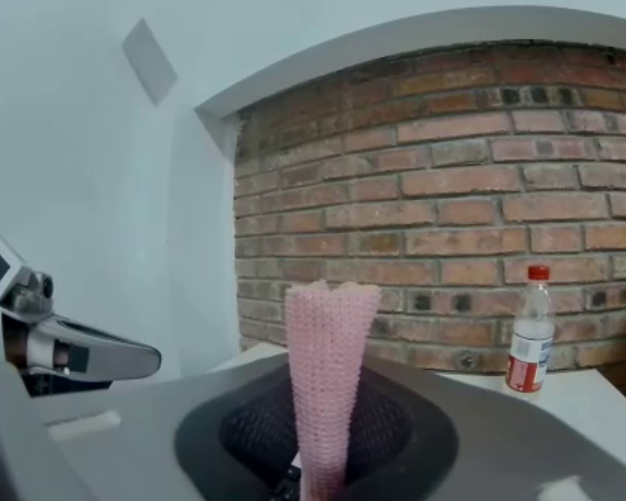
pixel (492, 319) further than 21 centimeters from cam Yep
Checking: how far is pixel (441, 361) from my camera right now? About 39.8 centimeters from the camera.
is pixel (307, 428) further away than 3.3 centimeters from cam Yep
Can you tell if pixel (179, 137) is closer to the camera than pixel (519, 259)? Nope
